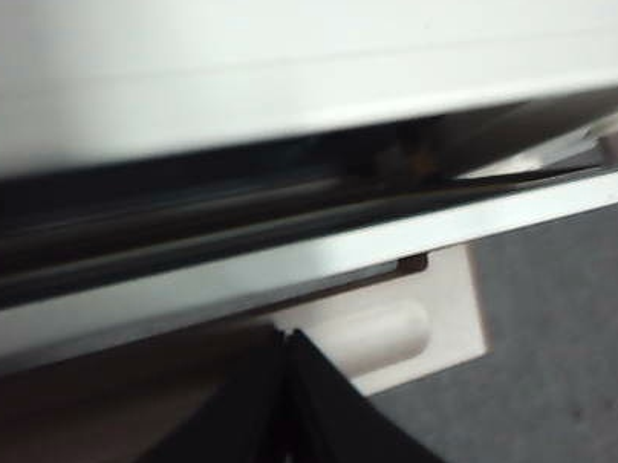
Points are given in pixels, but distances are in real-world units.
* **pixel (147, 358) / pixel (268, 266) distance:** 3.7 cm.
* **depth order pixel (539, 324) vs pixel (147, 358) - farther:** Pixel (539, 324).
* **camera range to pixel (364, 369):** 14.1 cm.
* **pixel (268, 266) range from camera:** 10.0 cm.
